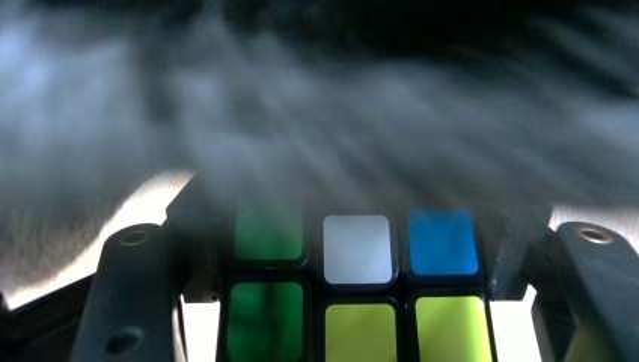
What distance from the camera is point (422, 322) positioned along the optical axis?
2.69 inches

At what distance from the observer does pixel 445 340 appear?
68 mm

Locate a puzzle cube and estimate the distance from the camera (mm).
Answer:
(357, 291), 72 mm

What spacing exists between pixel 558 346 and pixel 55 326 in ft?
0.32

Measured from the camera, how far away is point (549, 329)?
6.5 cm

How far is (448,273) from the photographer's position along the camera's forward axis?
0.235 ft

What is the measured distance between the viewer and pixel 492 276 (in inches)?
2.83

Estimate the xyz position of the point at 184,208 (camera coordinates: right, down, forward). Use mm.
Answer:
(-30, 6, 72)

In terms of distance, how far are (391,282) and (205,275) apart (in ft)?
0.14

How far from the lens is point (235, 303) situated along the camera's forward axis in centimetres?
7.2

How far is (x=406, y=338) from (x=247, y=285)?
0.119 feet

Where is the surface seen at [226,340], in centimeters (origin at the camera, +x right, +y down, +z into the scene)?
(-2.0, 3.5, 7.1)

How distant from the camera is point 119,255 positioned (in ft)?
0.21

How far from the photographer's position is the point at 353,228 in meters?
0.08
